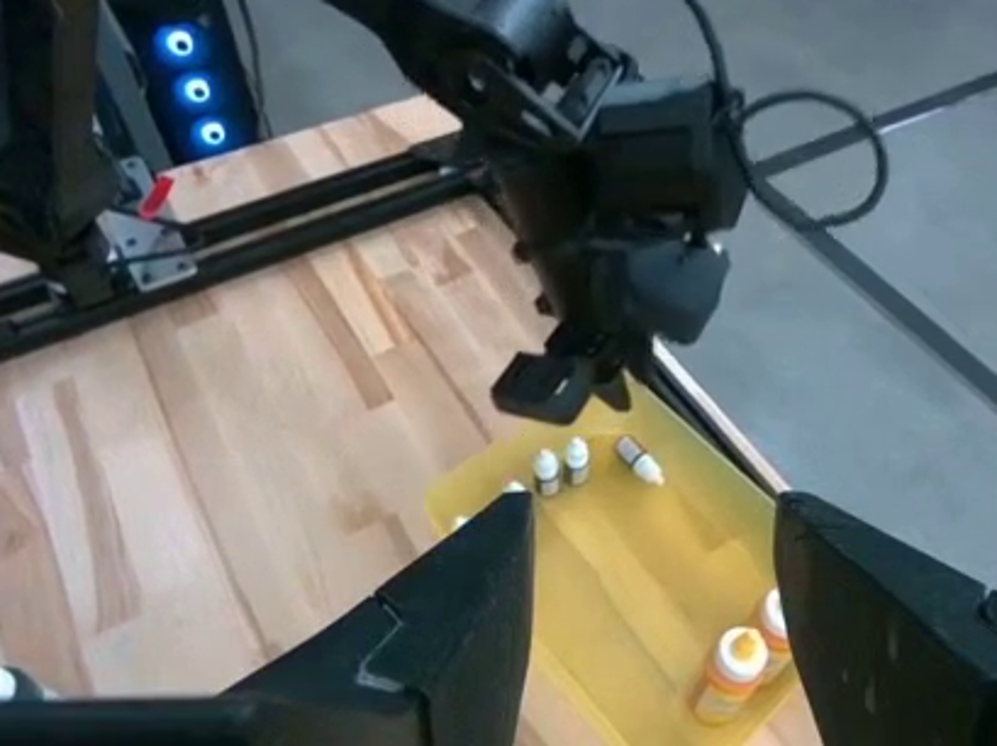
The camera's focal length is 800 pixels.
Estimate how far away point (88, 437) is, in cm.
61.9
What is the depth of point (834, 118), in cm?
248.5
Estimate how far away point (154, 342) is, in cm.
68.0
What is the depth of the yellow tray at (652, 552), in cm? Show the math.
Actual size: about 19.4 cm
Edge pixels: (539, 662), (746, 480)
Apparent size = sqrt((746 - 539)^2 + (662 - 480)^2) = 276 px
Distance from the camera = focal length * actual size / apparent size = 800 * 19.4 / 276 = 56.2 cm
